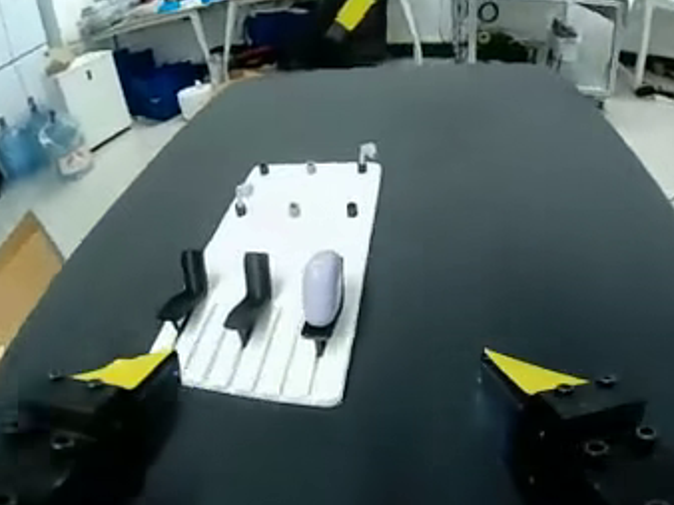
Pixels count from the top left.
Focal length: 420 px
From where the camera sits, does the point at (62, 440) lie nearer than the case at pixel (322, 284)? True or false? true
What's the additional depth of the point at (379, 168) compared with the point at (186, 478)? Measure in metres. 0.236 m
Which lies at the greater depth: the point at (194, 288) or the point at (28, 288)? the point at (28, 288)
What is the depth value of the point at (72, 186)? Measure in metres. 2.205 m
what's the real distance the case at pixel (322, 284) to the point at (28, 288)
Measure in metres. 0.527 m
